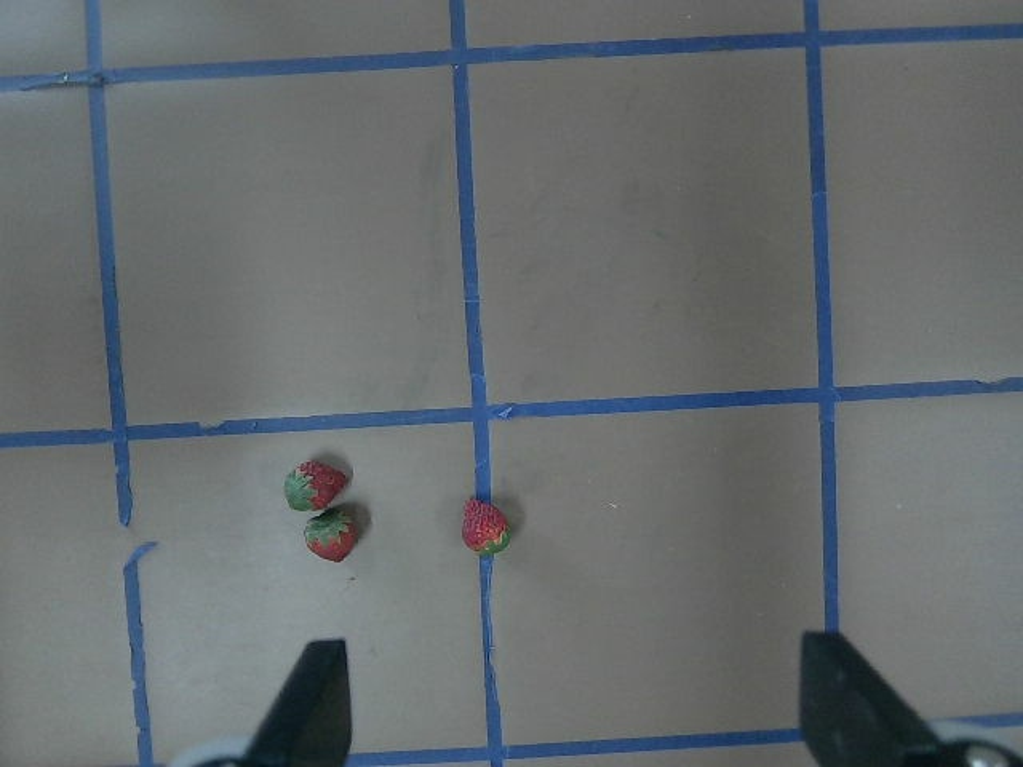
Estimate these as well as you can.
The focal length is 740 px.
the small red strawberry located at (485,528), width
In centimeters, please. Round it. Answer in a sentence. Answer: The small red strawberry located at (485,528) measures 3 centimetres across.
